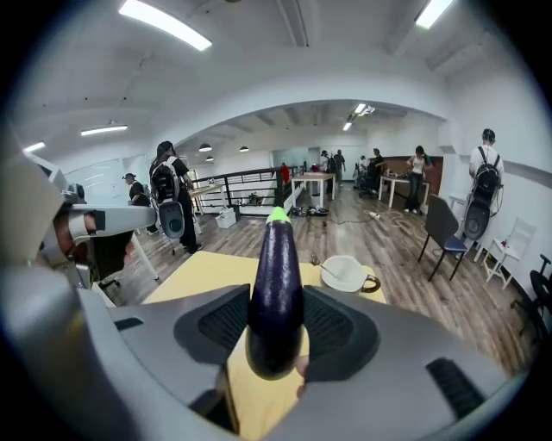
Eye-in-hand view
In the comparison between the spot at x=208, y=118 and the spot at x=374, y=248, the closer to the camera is the spot at x=374, y=248.
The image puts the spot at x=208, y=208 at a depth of 3.69 metres.
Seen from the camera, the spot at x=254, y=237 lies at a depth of 2.14 metres.
